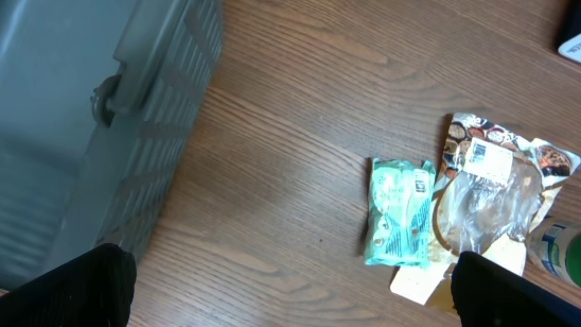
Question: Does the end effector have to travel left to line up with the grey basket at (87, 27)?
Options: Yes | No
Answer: Yes

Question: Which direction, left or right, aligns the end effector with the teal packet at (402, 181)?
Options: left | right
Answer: right

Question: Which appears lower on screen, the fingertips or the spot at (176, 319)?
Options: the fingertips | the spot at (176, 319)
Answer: the spot at (176, 319)

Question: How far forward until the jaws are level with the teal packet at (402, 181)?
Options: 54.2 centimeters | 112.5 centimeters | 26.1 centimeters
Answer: 26.1 centimeters

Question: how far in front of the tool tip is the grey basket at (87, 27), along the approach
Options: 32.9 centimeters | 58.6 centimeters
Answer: 32.9 centimeters

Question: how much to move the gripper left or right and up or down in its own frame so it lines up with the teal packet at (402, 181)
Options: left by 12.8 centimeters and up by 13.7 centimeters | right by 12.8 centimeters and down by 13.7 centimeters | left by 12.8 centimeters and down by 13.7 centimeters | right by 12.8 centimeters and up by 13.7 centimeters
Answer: right by 12.8 centimeters and down by 13.7 centimeters

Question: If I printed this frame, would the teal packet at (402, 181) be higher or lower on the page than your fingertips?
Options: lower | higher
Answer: higher

